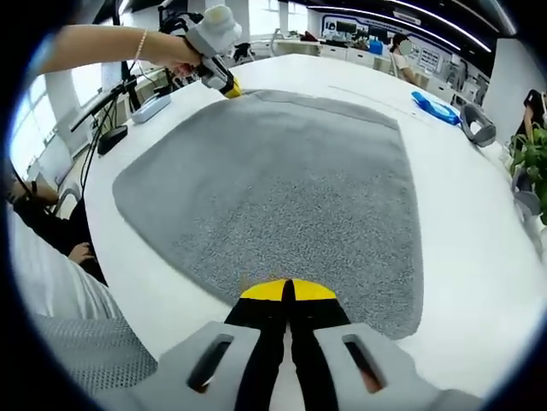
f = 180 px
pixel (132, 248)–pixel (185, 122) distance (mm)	237
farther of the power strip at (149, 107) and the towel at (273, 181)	power strip
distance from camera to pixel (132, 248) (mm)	133
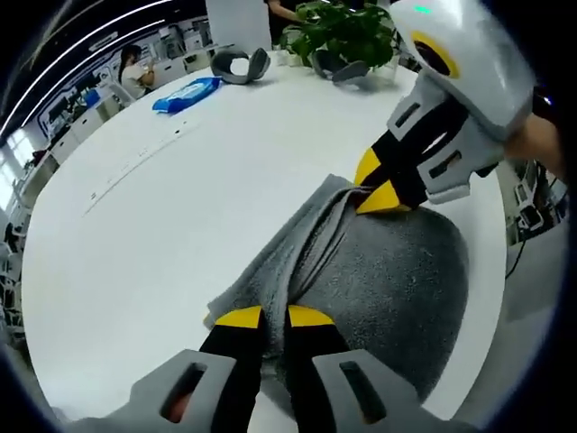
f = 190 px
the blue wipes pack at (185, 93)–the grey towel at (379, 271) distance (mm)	524
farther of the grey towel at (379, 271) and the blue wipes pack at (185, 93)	blue wipes pack
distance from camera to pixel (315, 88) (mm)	371
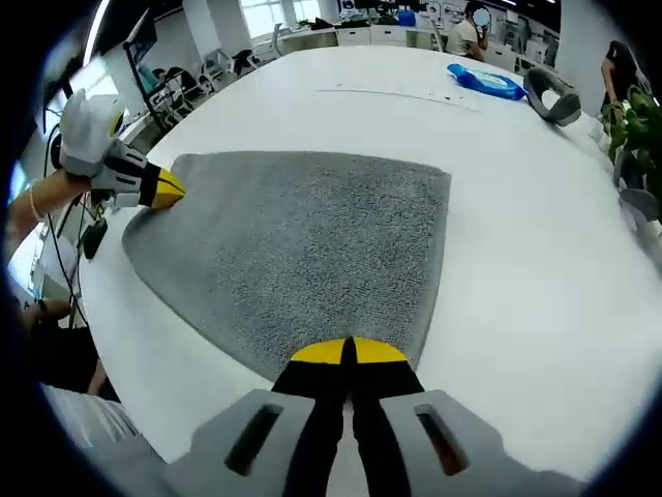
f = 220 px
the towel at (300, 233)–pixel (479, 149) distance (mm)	222
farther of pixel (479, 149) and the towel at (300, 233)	pixel (479, 149)
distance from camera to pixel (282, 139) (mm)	252
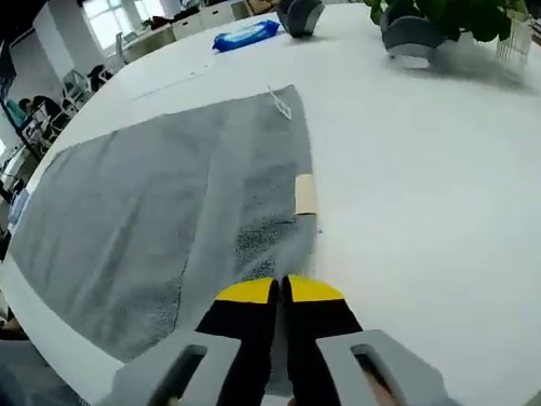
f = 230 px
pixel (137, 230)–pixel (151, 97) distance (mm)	349
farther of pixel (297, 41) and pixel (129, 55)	pixel (129, 55)
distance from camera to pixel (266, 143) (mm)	232
